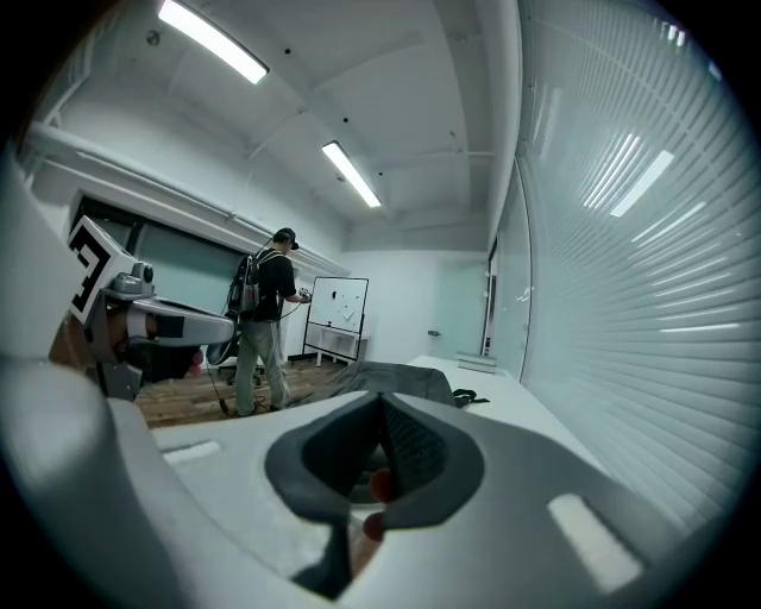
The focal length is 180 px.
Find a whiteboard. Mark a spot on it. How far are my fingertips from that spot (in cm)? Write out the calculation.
Where the fingertips would meet: pixel (370, 386), depth: about 10.7 cm
Whiteboard: pixel (337, 296), depth: about 322.2 cm
Forward = object depth - fingertip depth = 322.2 - 10.7 = 311.5 cm
Right of the fingertips: about -81.3 cm
Down from the fingertips: about -15.1 cm
Distance = sqrt(forward^2 + right^2 + down^2) = sqrt(311.5^2 + (-81.3)^2 + (-15.1)^2) = 322.3 cm
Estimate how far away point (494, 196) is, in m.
2.086
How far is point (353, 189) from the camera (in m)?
3.183
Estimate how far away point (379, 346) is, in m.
3.469
